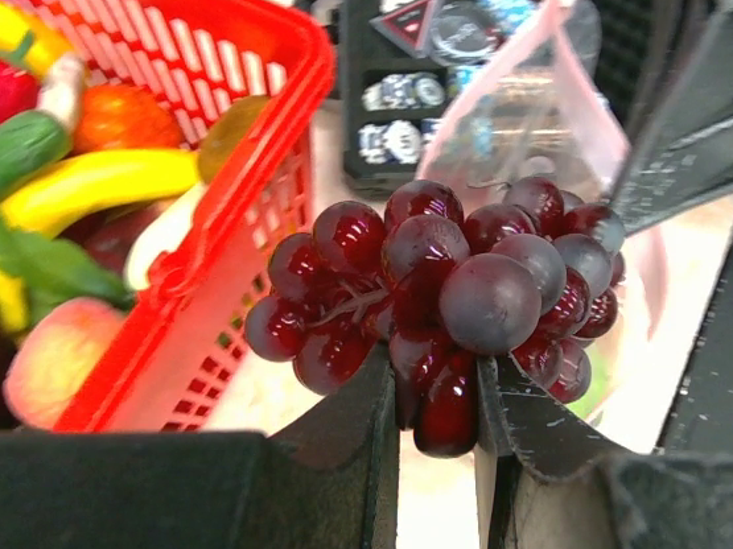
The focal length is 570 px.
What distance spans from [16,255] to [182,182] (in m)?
0.102

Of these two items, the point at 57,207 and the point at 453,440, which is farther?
the point at 57,207

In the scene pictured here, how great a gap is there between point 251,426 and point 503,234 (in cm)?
37.8

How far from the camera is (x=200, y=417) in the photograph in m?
0.434

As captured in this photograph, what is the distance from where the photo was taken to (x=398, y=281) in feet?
0.425

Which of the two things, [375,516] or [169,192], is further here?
[169,192]

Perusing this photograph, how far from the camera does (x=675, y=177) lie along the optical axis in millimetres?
189

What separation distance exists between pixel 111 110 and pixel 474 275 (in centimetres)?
34.9

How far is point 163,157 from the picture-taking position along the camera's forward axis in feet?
1.233

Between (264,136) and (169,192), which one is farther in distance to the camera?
(169,192)

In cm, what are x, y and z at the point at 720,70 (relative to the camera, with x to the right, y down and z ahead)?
(12.0, -7.0, 17.8)

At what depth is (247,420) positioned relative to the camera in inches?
18.50

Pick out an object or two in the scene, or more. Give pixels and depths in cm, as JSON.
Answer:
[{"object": "purple grapes", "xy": [454, 277], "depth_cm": 11.3}]

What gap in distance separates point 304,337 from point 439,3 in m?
0.453

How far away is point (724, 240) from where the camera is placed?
1.610ft

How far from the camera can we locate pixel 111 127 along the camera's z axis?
38.7 centimetres

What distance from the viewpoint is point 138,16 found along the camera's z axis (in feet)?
1.155

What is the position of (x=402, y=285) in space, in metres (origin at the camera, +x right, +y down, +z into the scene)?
(0.008, 0.002, 0.127)
